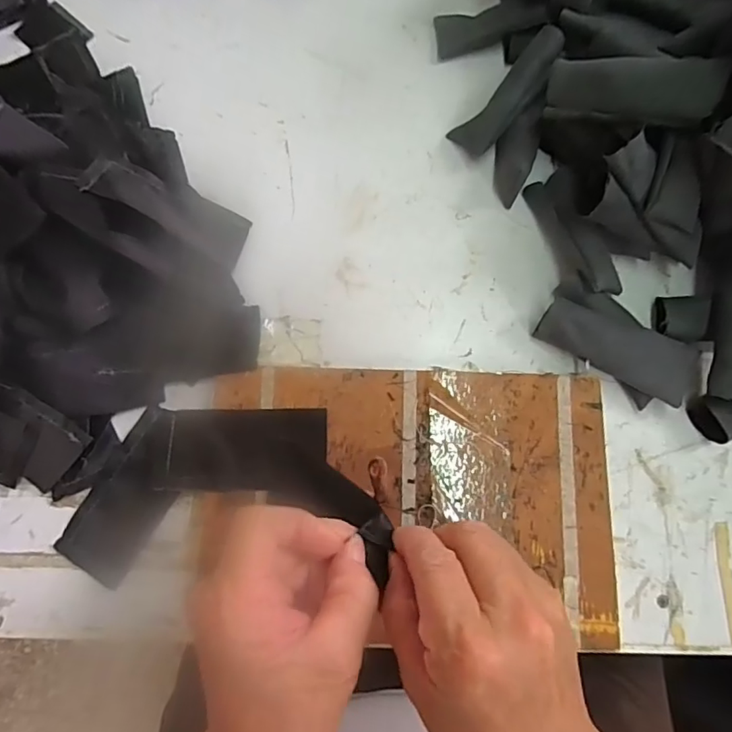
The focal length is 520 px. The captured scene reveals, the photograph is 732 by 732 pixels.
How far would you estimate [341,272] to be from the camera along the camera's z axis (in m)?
0.401

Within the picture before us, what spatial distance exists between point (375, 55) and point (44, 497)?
0.442m

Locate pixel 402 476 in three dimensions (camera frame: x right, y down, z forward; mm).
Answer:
(25, 75, 350)

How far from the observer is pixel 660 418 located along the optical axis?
0.368 m

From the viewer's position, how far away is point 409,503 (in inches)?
13.59

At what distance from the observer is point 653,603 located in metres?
0.340

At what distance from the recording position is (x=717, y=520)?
1.157 feet

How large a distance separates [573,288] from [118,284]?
0.319m

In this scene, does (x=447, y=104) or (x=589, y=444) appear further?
(x=447, y=104)

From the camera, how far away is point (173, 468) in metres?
0.348

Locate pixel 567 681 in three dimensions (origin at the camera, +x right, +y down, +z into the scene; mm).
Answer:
(75, 117, 193)

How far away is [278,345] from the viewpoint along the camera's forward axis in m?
0.386

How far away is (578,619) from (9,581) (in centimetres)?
37.4

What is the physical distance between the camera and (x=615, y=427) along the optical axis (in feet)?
1.203

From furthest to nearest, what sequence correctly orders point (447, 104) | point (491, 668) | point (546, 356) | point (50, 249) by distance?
point (447, 104)
point (546, 356)
point (50, 249)
point (491, 668)

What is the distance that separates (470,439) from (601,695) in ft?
0.696

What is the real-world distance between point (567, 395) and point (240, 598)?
0.870 ft

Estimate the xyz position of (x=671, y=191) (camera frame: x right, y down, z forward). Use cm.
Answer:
(20.0, -11.5, 33.9)

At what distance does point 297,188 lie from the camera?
420mm

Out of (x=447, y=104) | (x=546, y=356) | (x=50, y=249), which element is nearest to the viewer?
(x=50, y=249)

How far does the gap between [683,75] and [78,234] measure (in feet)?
1.302

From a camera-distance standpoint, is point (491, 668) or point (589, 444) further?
point (589, 444)

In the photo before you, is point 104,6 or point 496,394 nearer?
point 496,394
